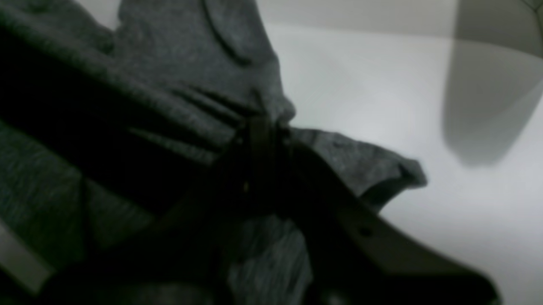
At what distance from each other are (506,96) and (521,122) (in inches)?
1.24

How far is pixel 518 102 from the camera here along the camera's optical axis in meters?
0.246

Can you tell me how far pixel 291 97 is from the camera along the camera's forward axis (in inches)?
8.61

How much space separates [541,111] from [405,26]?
0.171 metres

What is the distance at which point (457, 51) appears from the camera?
0.260 metres

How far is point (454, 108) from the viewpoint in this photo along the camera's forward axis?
0.235 metres

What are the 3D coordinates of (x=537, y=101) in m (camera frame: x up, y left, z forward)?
(0.056, -0.291, 0.249)

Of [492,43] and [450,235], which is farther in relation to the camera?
[492,43]

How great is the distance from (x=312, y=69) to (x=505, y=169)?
8.14 inches

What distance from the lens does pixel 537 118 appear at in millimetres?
242

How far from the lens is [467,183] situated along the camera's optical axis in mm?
211

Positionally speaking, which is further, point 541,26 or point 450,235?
point 541,26

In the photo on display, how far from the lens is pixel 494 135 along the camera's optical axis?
23.0 centimetres

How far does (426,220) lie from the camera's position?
7.76 inches

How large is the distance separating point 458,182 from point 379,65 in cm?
13.4

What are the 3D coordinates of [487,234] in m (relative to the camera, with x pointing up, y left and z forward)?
(-0.071, -0.186, 0.199)

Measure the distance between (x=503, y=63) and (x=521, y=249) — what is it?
20.1 centimetres

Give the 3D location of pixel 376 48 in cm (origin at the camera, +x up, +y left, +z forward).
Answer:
(11.2, -11.3, 25.0)

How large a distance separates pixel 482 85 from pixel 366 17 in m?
0.145

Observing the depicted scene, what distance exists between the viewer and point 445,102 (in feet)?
0.776
